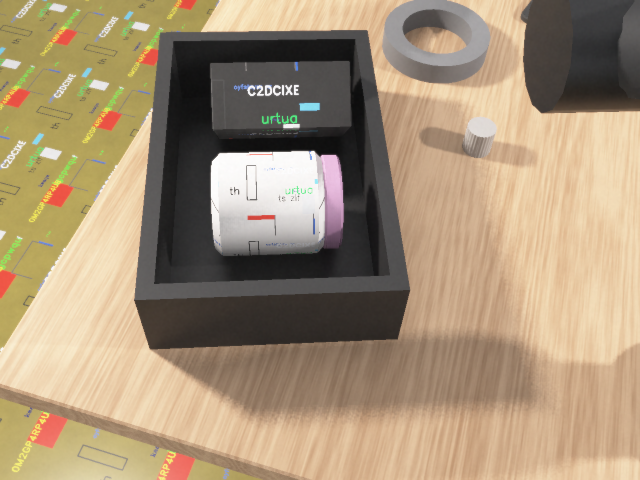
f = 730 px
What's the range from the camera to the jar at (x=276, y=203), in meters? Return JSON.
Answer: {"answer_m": 0.577}
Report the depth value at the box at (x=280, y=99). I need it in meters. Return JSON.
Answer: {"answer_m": 0.646}
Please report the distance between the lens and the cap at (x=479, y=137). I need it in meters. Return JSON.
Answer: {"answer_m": 0.701}
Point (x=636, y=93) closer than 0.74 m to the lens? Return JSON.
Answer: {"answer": true}
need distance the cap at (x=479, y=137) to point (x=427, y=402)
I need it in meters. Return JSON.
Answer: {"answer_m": 0.269}
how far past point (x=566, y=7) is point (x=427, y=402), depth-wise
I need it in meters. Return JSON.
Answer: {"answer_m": 0.096}
